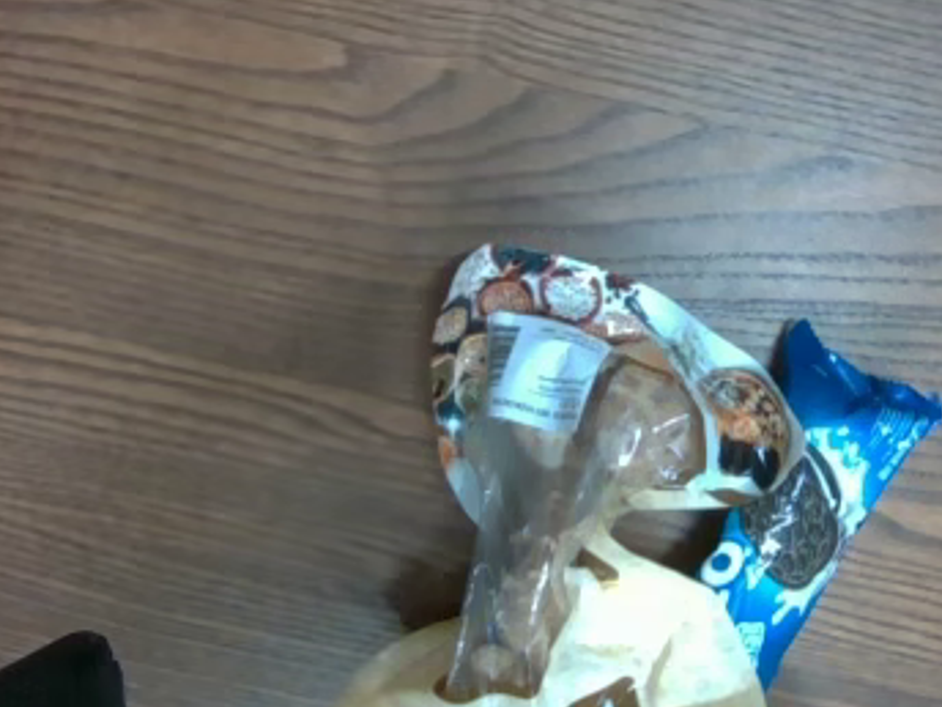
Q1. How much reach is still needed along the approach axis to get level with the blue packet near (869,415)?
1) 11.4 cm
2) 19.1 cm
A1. 2

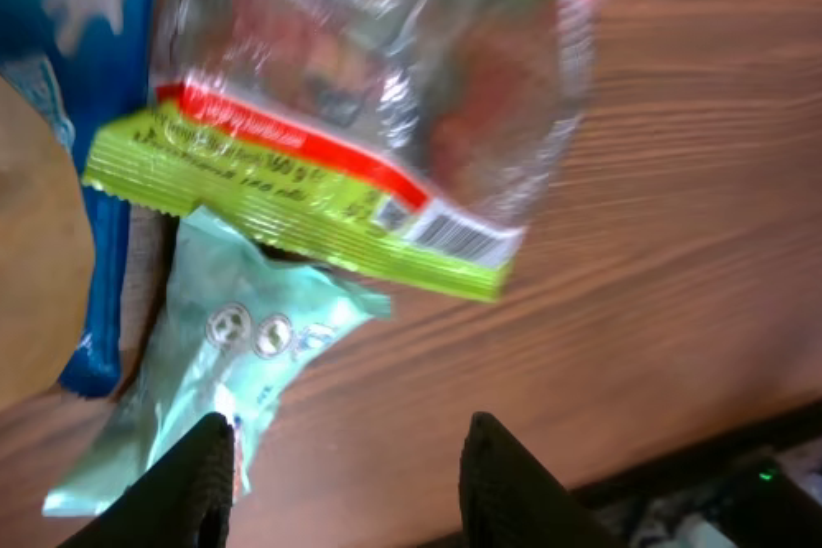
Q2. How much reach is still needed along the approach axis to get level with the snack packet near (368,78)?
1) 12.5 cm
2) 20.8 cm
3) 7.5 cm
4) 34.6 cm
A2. 3

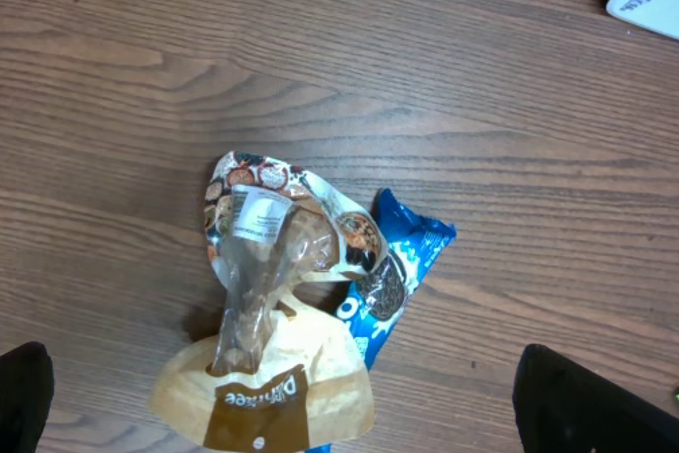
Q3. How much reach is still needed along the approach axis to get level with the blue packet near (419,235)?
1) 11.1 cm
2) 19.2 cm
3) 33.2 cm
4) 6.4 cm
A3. 2

